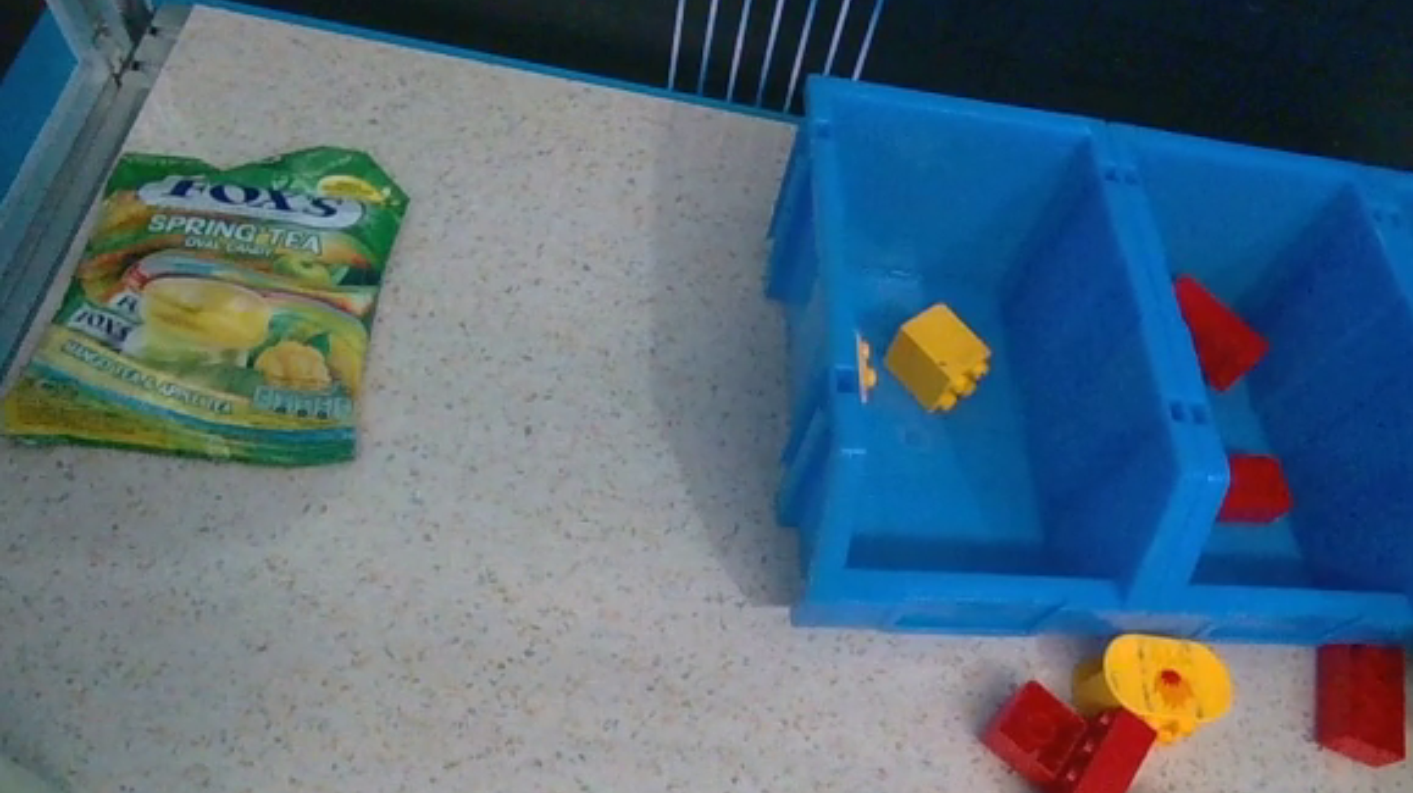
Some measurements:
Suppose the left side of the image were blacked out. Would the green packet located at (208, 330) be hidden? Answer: yes
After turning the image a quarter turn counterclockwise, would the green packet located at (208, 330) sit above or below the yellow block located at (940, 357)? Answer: below
